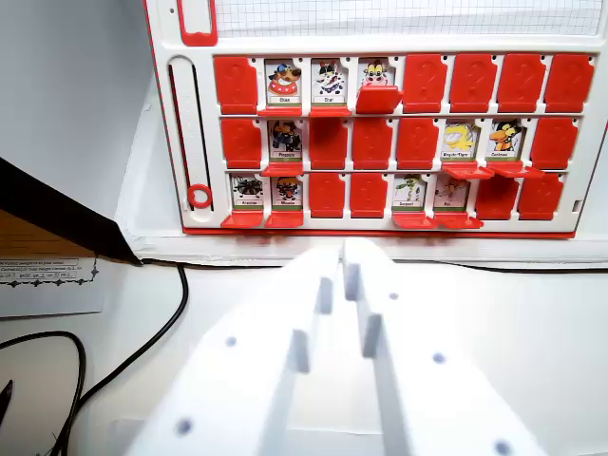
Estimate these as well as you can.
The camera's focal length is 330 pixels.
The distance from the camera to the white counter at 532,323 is 252 millimeters.
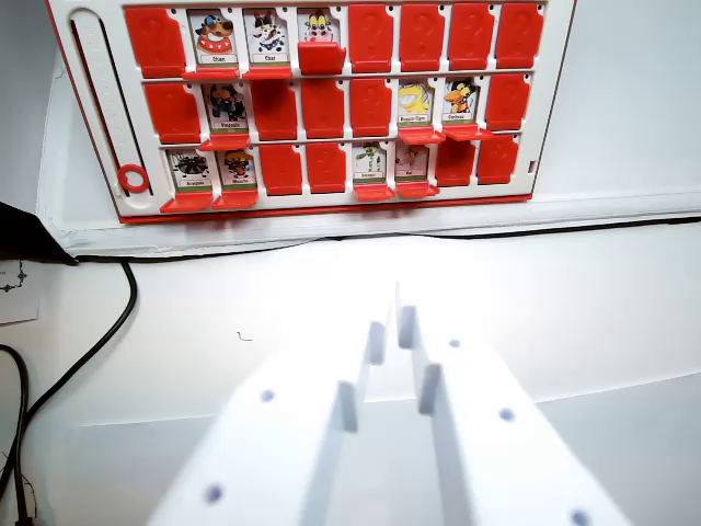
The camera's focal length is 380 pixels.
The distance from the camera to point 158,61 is 230 millimeters.
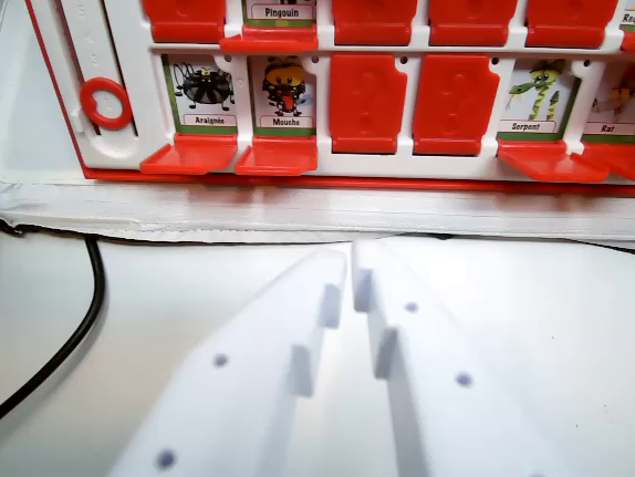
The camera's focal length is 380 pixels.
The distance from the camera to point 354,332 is 170 millimeters.
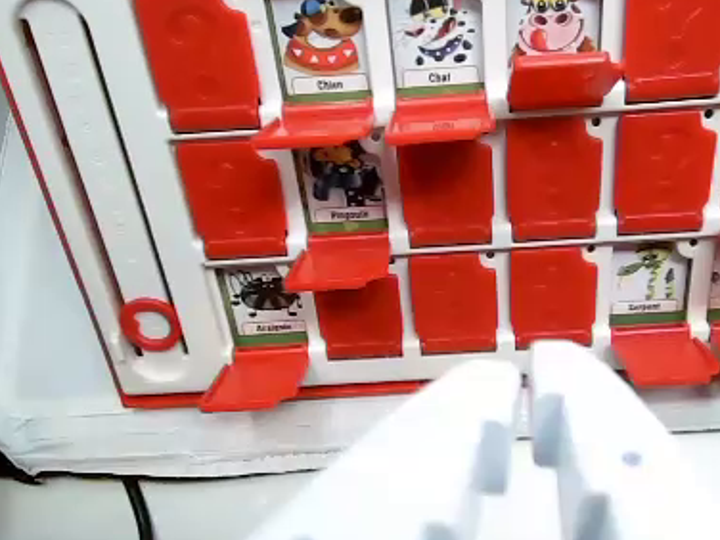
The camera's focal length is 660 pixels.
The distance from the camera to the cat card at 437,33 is 184 millimeters.
